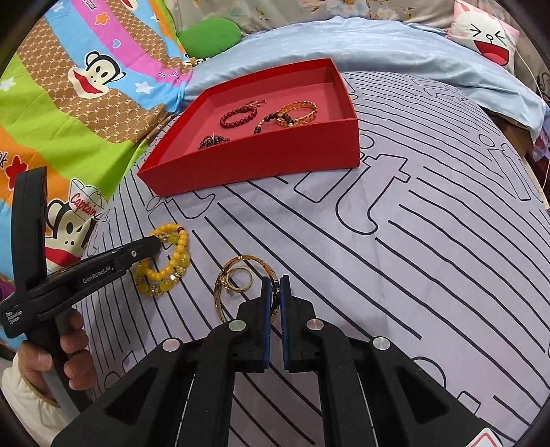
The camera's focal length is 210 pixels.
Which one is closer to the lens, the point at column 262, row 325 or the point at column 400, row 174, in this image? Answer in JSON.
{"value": "point at column 262, row 325"}

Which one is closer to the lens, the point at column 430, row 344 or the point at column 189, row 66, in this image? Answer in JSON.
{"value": "point at column 430, row 344"}

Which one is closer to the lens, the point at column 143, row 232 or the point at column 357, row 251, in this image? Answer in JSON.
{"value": "point at column 357, row 251"}

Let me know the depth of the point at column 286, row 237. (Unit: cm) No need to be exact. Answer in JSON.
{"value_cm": 16}

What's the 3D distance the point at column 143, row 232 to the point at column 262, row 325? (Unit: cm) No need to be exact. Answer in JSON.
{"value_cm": 21}

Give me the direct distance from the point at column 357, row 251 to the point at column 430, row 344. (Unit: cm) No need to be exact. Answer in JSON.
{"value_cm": 8}

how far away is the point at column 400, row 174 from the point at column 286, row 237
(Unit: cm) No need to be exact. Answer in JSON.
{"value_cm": 11}

